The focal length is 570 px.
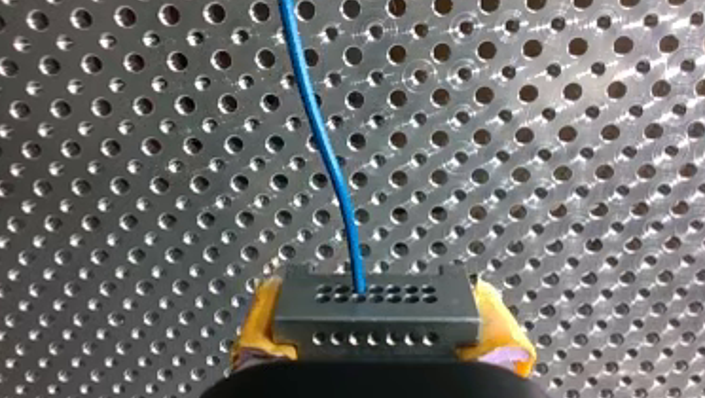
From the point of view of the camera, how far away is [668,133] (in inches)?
10.60

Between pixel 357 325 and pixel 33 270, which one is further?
pixel 33 270

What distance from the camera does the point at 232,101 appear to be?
278 millimetres

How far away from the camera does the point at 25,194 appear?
29.8 cm

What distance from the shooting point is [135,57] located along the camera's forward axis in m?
0.271

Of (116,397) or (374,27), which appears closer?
(374,27)

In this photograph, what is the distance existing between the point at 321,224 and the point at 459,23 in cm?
11.9

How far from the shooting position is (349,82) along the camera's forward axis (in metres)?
0.267

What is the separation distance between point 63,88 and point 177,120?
54 mm

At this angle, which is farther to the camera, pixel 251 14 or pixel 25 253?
pixel 25 253

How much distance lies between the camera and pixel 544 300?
0.308 meters

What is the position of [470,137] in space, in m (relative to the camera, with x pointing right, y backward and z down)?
(0.057, -0.275, -0.030)

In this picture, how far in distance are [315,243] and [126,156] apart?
0.339ft

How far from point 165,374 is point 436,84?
0.233 meters

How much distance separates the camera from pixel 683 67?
26.0 centimetres

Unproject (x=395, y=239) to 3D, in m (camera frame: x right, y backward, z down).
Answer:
(0.022, -0.298, 0.021)

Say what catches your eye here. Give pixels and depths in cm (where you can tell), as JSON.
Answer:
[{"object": "blue cable", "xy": [319, 118]}, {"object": "dark grey connector", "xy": [376, 307], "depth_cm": 11.5}]

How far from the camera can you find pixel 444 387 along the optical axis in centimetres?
7.8
